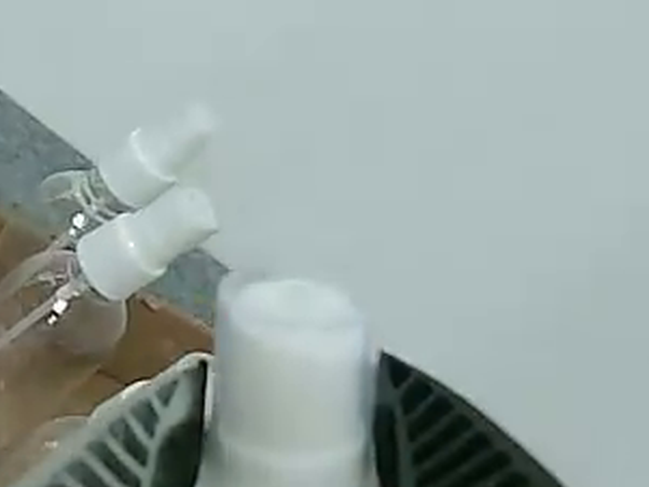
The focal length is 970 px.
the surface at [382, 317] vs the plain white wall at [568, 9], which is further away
surface at [382, 317]
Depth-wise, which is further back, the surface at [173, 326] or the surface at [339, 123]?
surface at [339, 123]
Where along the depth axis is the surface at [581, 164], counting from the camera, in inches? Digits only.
19.3
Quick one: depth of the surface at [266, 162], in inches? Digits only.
20.6
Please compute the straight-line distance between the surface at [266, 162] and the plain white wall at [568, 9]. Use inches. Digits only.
6.8
